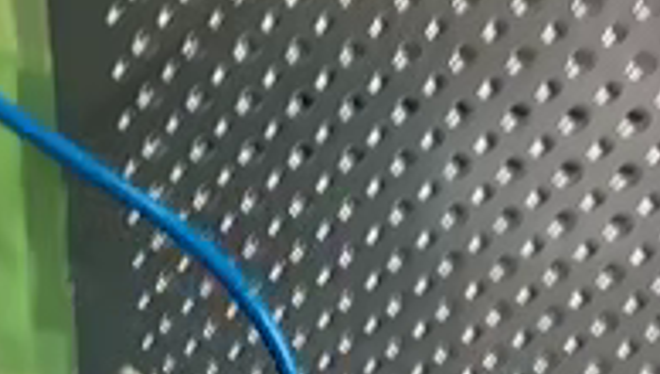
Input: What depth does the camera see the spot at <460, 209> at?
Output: around 39.6 centimeters
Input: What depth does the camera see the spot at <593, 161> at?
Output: around 37.5 centimeters
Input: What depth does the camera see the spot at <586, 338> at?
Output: around 40.1 centimeters
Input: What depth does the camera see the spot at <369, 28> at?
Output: around 37.4 centimeters
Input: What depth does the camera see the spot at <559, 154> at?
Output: around 37.6 centimeters
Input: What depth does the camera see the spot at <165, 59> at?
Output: around 39.4 centimeters
